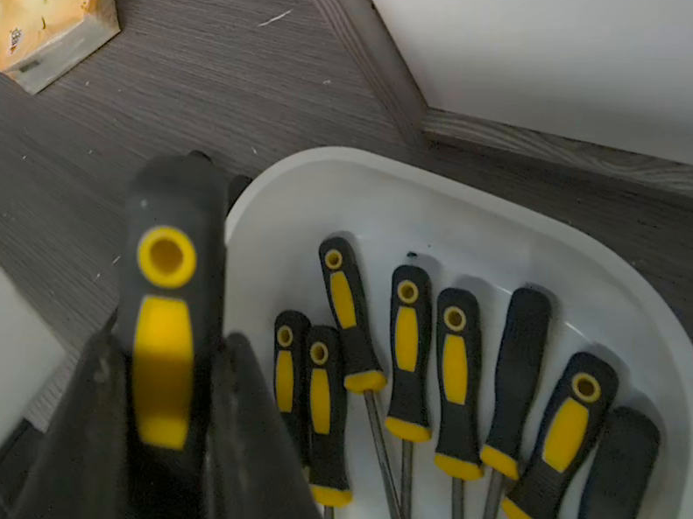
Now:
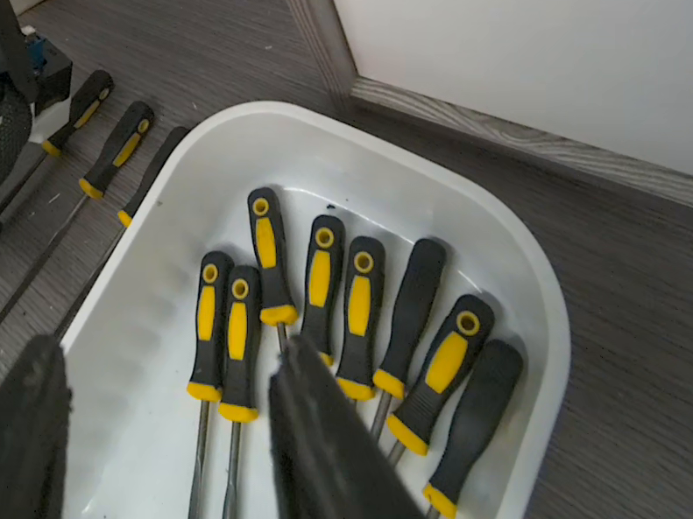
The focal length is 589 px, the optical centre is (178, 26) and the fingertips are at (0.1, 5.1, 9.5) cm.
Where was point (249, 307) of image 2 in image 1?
[331, 373]
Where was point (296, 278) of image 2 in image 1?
[381, 338]
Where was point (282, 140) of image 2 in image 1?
[349, 186]
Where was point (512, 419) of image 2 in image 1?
[655, 504]
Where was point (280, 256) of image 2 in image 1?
[361, 314]
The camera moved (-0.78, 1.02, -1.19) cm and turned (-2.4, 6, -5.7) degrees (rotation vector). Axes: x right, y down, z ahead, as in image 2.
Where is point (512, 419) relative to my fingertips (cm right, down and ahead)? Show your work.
Same point in image 1: (655, 504)
Lens distortion: small
Corrected for the turn = (655, 504) rotated by (2.4, -6, 5.7) degrees = (506, 471)
Disparity in y = 471 - 419 = 52 px
Pixels from centre = 471 - 26 = 445 px
Depth = (focal length × move down - pixels from centre × move ahead) / disparity = (589 × 1.02 - 445 × (-1.19)) / 52 = (600.78 - (-529.55)) / 52 = 1130.33 / 52 = 21.7 cm
Right of the camera ≈ 12.4 cm
Down from the camera ≈ 13.5 cm
From the fingertips = (right, down, depth) - fingertips = (12.4, 13.5, 21.7) - (0.1, 5.1, 9.5) = (12.3, 8.4, 12.2) cm
If I closed now, would that point be between the fingertips? no
